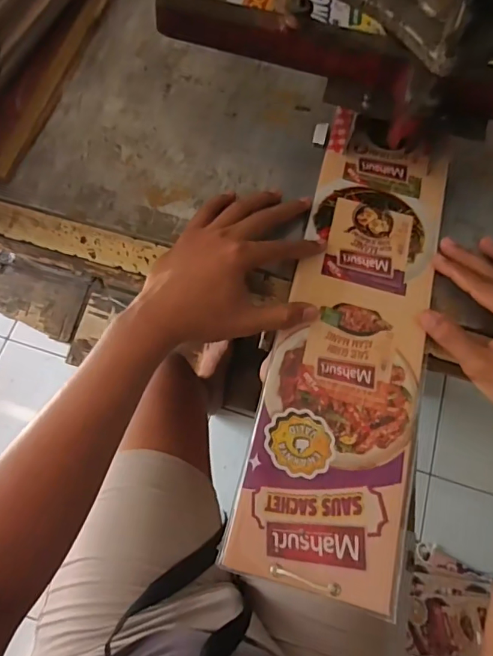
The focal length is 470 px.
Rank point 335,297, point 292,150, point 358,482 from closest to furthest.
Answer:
point 358,482 < point 335,297 < point 292,150

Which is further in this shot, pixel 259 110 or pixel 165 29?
pixel 259 110

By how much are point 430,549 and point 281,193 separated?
3.680 feet

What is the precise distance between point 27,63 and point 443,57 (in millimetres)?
392

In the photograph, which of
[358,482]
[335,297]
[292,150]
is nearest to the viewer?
[358,482]

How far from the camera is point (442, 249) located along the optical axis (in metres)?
0.452

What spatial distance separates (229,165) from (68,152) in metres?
0.160

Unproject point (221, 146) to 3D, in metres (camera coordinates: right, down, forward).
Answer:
(-0.025, -0.184, 0.483)

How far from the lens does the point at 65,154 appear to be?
18.26 inches

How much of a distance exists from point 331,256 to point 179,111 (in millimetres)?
224

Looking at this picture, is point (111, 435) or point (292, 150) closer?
point (111, 435)

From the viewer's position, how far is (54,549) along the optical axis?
1.196 ft

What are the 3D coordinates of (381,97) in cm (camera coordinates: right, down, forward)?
(12.4, -21.3, 44.8)

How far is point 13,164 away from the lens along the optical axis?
0.453 m

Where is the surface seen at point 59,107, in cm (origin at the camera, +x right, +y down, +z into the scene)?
(-19.2, -22.6, 48.1)

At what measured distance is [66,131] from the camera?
1.554 feet

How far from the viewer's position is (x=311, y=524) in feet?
1.181

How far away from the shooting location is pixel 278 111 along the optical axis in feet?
1.667

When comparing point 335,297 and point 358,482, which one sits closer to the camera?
point 358,482

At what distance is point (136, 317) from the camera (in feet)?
1.226

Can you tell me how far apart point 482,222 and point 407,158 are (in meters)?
0.098

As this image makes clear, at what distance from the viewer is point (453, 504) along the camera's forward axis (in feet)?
4.092

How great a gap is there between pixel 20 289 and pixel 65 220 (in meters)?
1.044
